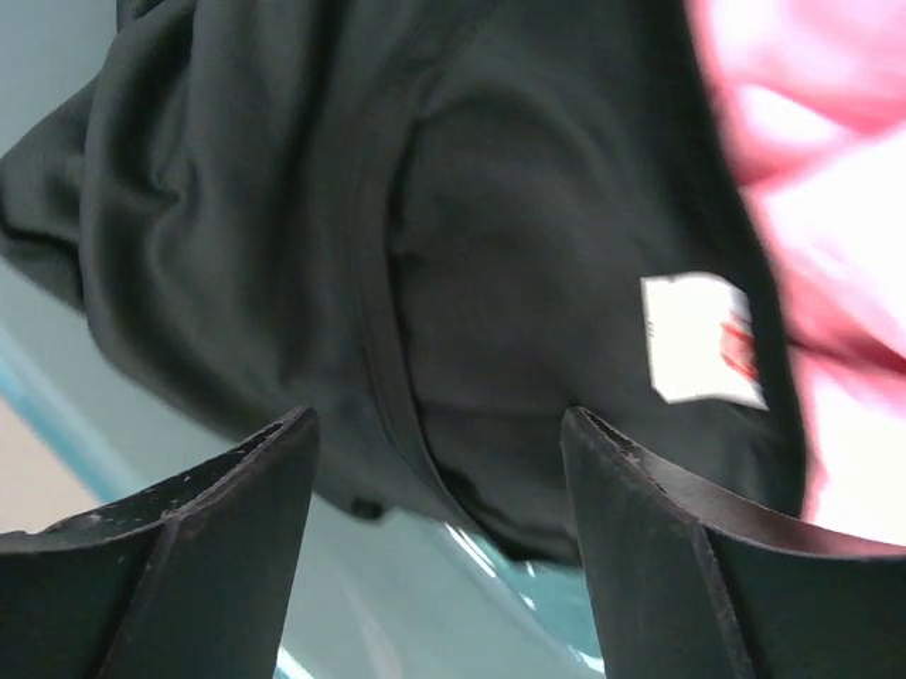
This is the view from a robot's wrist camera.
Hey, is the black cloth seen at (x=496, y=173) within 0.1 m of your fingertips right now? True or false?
true
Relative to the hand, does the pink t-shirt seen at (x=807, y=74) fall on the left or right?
From what I can see, right.
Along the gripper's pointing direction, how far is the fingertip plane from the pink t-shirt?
The pink t-shirt: 0.074 m.
